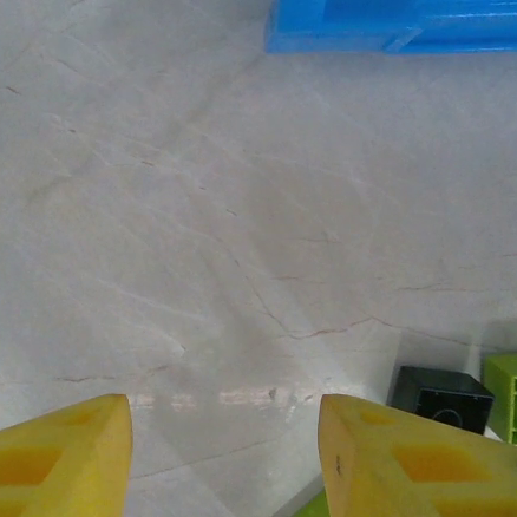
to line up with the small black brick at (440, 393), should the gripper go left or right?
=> right
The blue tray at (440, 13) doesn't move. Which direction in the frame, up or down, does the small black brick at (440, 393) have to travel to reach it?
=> up
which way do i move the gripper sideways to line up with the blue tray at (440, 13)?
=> right
